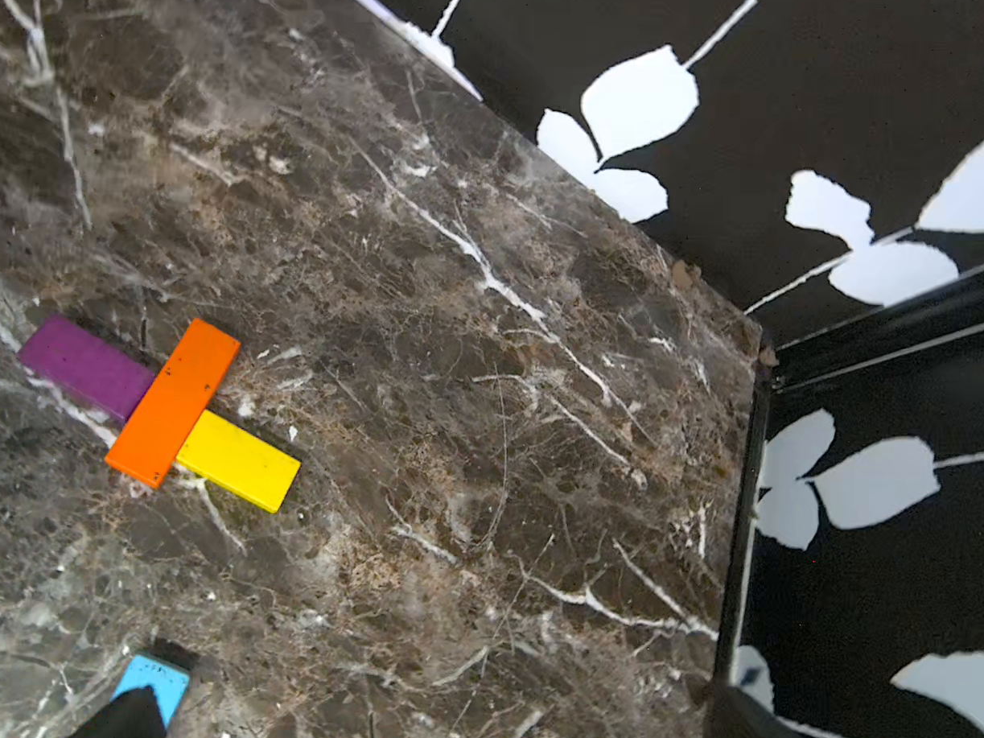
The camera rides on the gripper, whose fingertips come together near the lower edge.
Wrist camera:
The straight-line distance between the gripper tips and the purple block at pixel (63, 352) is 10.8in.
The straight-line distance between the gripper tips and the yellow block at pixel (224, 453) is 9.2in.
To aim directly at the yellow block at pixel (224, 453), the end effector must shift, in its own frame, down.
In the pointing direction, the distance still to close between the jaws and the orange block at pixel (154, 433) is 7.4in.
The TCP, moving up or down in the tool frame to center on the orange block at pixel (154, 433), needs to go 2.0in down.
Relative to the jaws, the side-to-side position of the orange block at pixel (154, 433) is 5.7in left.
